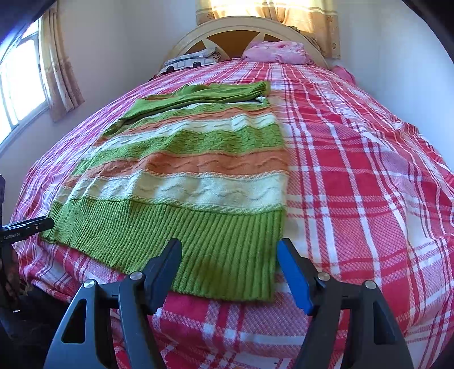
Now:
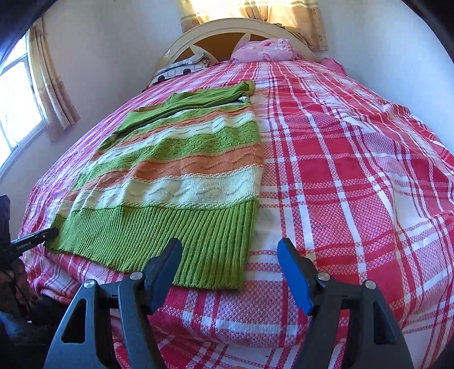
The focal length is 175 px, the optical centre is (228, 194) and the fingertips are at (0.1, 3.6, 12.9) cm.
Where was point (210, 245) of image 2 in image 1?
[236, 254]
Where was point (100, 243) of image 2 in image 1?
[102, 238]
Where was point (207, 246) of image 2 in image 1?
[233, 255]
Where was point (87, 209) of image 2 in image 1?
[88, 199]
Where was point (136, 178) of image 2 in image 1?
[148, 171]
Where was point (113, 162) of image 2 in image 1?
[120, 150]
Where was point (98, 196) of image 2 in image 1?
[101, 186]
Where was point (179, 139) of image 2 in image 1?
[196, 133]
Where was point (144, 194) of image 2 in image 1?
[156, 189]
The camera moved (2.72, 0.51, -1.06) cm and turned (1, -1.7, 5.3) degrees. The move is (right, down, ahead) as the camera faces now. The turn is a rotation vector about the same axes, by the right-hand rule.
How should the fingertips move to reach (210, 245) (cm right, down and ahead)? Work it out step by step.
Match in image 1: (236, 254)
Lens distortion: small
Corrected for the turn = (236, 254) rotated by (-1, 1.7, -5.3) degrees = (247, 256)
Parallax in x = 247 - 210 = 37 px
Pixels from centre = 247 - 228 = 19 px
Depth = (focal length * move right - pixels from centre * move ahead) / parallax = (175 * 2.72 - 19 * (-1.06)) / 37 = (476 - (-20.14)) / 37 = 496.14 / 37 = 13.4 cm
Right of the camera = (x - centre x) * depth / focal length = (210 - 228) * 13.4 / 175 = -1.4 cm
Down from the camera = (y - centre y) * depth / focal length = (245 - 194) * 13.4 / 175 = 3.9 cm
Offset = (right, down, depth) - fingertips = (-1.4, 3.9, 13.4) - (0.1, 3.6, 12.9) = (-1.5, 0.3, 0.5) cm
Would the fingertips close on that exact spot? yes
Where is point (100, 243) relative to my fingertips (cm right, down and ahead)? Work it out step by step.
Match in image 1: (102, 238)
Lens distortion: too large to triangulate
Depth: about 16.7 cm
Right of the camera: about -15.7 cm
Down from the camera: about 5.9 cm
Offset = (right, down, depth) - fingertips = (-15.7, 5.9, 16.7) - (0.1, 3.6, 12.9) = (-15.8, 2.3, 3.8) cm
Would the fingertips close on that exact spot? no
